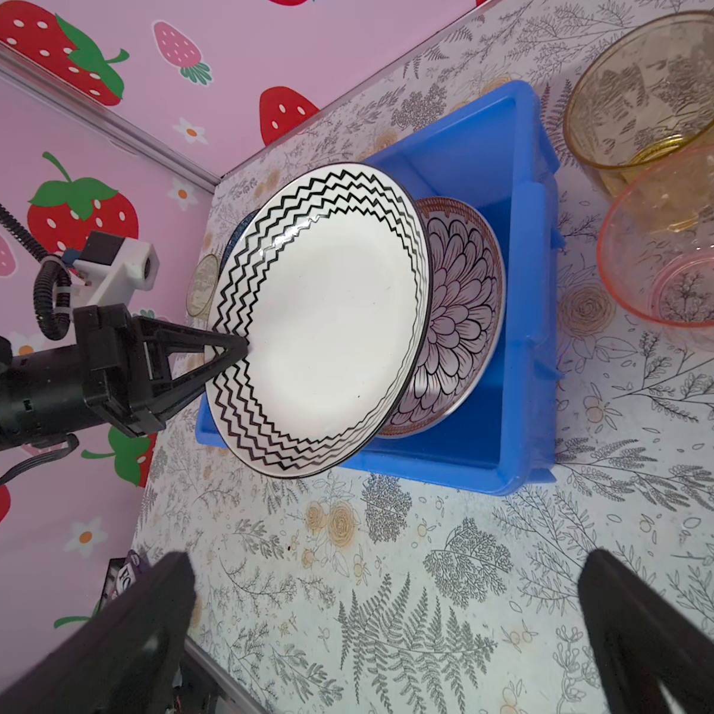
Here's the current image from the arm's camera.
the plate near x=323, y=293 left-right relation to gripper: Left.
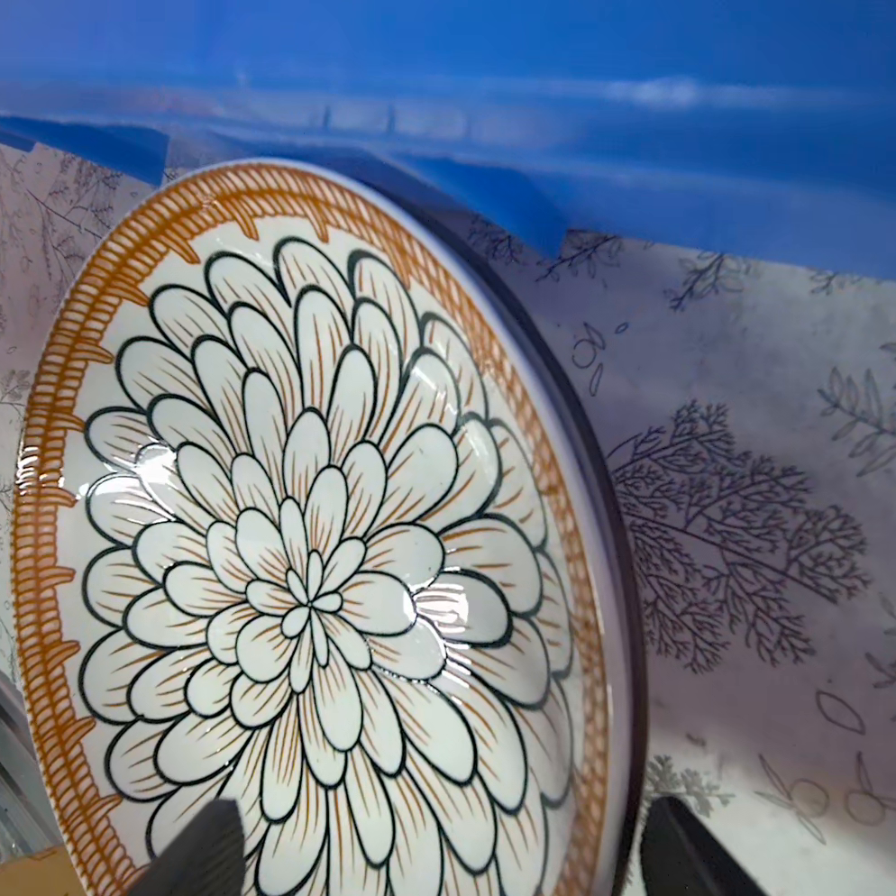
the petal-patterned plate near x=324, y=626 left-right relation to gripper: Left.
